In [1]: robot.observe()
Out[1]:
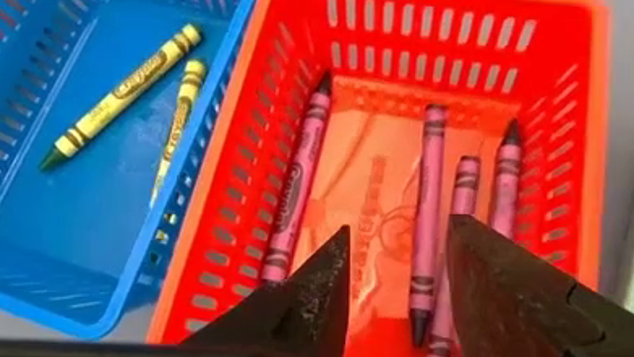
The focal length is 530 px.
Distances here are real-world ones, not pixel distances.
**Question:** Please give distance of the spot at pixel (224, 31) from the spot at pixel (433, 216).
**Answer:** Roughly 126 mm.

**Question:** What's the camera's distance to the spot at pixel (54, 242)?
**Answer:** Roughly 216 mm.

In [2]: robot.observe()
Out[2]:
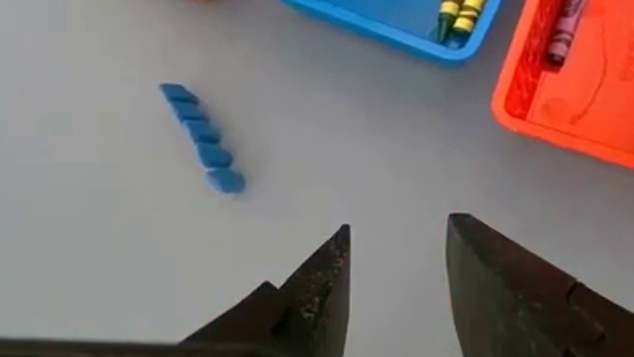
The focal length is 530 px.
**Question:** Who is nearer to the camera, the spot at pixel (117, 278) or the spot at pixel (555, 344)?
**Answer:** The spot at pixel (555, 344).

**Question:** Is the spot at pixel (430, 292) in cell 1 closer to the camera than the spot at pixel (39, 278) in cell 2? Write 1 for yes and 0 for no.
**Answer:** 1

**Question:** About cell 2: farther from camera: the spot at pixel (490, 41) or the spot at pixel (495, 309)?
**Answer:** The spot at pixel (490, 41).

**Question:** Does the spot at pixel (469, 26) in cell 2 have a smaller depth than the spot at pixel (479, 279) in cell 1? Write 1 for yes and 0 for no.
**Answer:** 0

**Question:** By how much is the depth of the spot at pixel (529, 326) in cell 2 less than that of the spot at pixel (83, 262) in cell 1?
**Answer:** 146 mm.

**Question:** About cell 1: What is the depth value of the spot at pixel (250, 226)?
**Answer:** Roughly 187 mm.

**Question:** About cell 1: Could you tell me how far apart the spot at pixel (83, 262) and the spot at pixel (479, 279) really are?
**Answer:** Roughly 175 mm.

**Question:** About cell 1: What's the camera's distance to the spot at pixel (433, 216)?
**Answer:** Roughly 193 mm.

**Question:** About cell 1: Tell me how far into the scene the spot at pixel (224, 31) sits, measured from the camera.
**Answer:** Roughly 238 mm.

